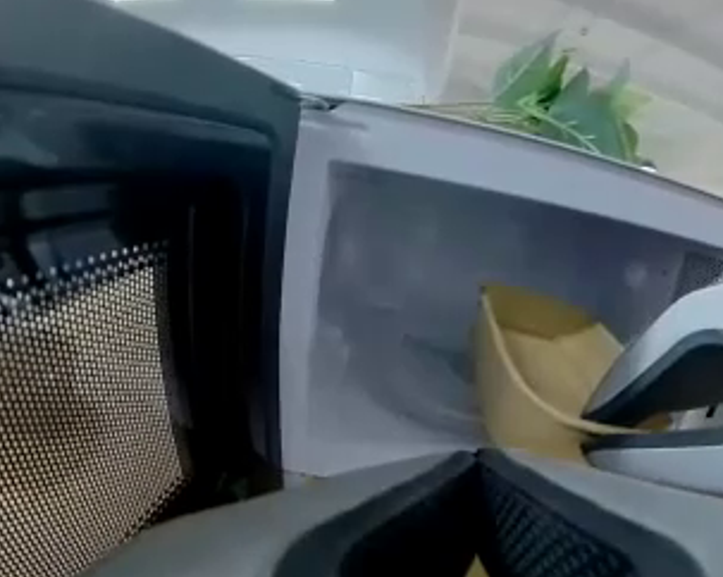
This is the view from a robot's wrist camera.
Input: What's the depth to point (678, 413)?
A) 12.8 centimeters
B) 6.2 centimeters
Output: A) 12.8 centimeters
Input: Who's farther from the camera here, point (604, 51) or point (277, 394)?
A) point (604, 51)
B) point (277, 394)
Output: A) point (604, 51)
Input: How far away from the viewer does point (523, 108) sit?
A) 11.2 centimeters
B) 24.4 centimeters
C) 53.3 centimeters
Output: B) 24.4 centimeters
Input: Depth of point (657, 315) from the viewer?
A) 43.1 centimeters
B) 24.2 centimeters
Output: B) 24.2 centimeters
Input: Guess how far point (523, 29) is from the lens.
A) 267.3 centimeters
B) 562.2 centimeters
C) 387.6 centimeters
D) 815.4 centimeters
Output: C) 387.6 centimeters
